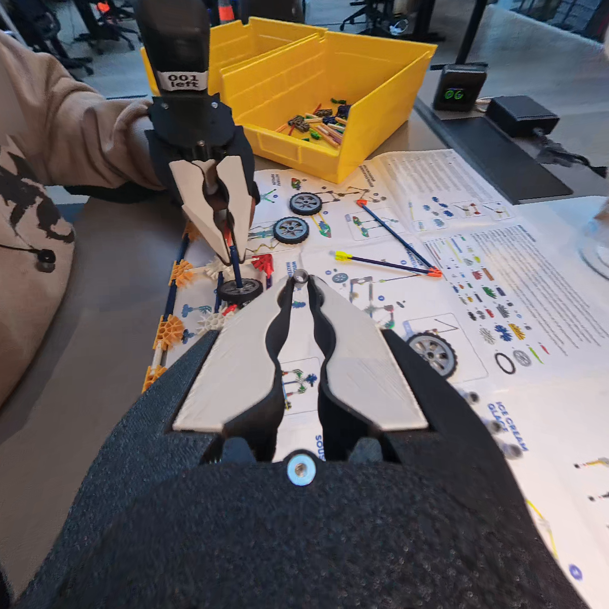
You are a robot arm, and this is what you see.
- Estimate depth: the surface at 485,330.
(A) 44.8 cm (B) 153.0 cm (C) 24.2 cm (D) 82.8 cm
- C
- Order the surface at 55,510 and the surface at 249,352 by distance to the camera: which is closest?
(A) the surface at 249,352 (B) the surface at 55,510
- A
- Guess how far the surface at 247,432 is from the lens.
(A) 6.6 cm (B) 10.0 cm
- A
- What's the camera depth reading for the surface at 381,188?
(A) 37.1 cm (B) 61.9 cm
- A
